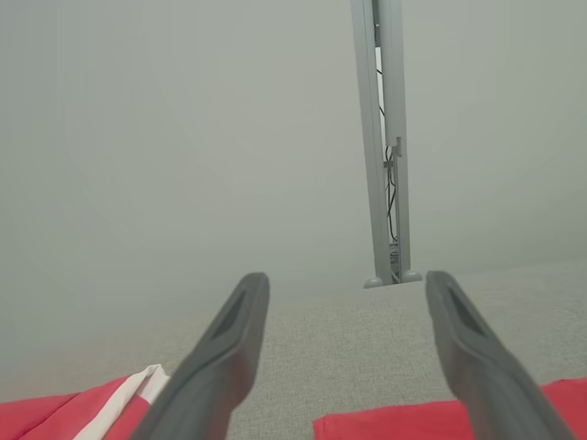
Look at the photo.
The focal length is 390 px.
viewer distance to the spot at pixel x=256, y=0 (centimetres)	61
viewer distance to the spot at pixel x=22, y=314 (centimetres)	79
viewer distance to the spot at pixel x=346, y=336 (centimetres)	36
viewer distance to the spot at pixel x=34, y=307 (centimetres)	79
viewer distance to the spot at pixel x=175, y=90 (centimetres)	65
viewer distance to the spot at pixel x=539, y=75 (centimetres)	61
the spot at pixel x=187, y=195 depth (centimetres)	70
